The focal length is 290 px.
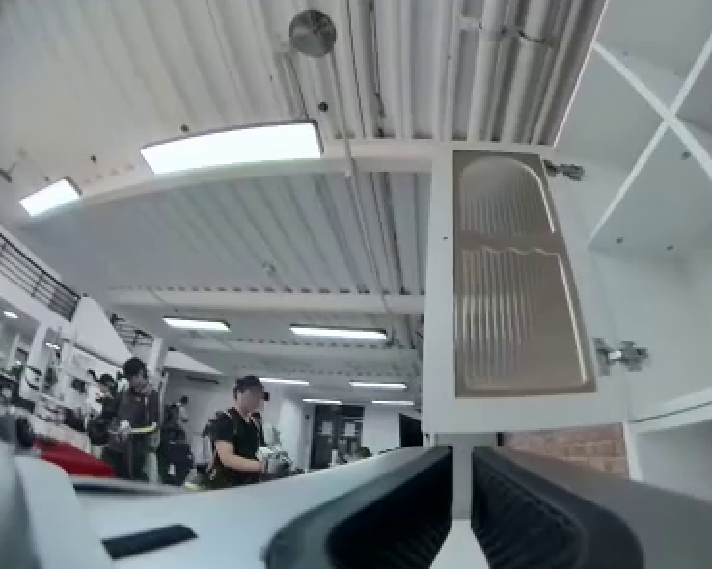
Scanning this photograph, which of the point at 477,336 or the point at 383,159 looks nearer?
the point at 477,336

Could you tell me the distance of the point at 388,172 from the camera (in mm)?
2016

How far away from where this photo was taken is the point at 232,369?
579.3 centimetres

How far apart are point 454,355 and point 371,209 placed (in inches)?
81.69

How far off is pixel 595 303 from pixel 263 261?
3230 mm

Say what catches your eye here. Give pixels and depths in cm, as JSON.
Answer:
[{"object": "door", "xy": [516, 305], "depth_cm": 39.7}]

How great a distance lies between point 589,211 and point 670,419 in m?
0.435

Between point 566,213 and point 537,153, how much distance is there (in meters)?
0.210

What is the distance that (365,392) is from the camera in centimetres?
479.8

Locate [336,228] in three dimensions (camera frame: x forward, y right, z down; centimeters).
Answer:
(261.8, -17.6, -48.6)

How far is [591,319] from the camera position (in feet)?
1.139

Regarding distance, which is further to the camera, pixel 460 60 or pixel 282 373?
pixel 282 373

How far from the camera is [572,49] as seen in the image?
747mm

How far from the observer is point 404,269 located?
2.995 m

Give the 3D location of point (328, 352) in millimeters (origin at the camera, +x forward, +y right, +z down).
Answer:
(4620, -443, 1041)

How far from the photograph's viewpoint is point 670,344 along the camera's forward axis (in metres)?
0.279

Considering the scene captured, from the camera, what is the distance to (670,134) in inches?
8.02

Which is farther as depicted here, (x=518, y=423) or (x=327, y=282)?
(x=327, y=282)
